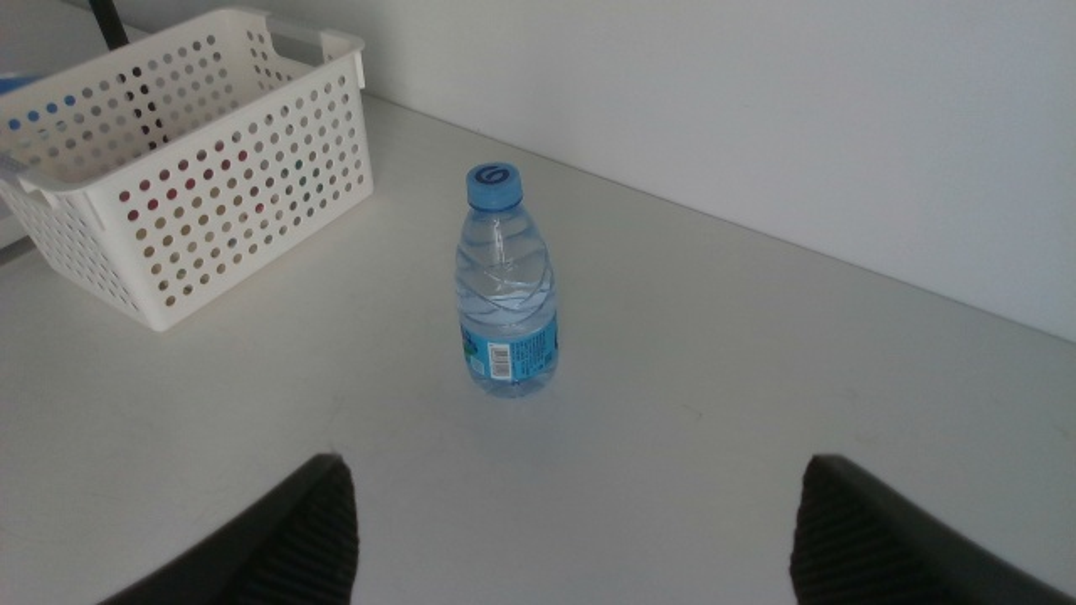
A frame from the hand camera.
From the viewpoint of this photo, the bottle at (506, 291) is 0.460 meters away.
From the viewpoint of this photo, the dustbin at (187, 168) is 0.539 meters away.
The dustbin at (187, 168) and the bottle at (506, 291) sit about 0.256 meters from each other.
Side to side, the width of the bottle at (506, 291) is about 0.063 meters.
